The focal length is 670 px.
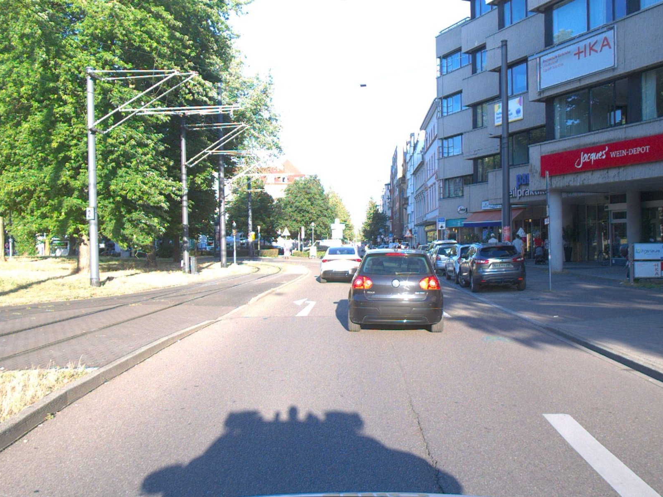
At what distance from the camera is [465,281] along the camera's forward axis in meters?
25.1

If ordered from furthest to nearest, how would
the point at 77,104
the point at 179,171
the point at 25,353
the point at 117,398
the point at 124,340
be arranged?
the point at 179,171 > the point at 77,104 > the point at 124,340 > the point at 25,353 > the point at 117,398

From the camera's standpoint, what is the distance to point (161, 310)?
16174 millimetres

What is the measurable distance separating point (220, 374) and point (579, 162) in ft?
74.0

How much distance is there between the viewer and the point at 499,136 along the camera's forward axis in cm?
4019

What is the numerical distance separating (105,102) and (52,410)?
21.1m

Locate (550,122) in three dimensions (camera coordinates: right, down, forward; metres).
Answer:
(9.86, -5.40, 29.99)

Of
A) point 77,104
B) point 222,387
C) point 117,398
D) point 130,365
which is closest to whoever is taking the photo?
point 117,398

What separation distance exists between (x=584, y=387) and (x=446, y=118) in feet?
200

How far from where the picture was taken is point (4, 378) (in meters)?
7.53

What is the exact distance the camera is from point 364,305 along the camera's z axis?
11309mm

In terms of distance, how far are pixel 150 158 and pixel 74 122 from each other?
11.3ft

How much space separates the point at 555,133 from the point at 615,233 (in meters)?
12.7

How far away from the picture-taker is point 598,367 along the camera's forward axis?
8500 millimetres

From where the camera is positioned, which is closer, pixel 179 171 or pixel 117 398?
pixel 117 398

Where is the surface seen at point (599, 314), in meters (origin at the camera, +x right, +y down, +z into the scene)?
(5.82, 1.37, 14.44)

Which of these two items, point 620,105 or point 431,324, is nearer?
point 431,324

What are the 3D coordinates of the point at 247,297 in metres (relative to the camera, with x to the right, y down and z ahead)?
(-2.47, 1.39, 19.66)

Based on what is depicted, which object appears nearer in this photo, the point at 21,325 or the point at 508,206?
the point at 21,325

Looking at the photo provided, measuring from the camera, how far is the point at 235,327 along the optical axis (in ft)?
42.5

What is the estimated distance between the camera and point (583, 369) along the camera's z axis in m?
8.44

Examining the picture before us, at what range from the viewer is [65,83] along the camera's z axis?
23634 mm

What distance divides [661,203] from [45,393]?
30588 millimetres
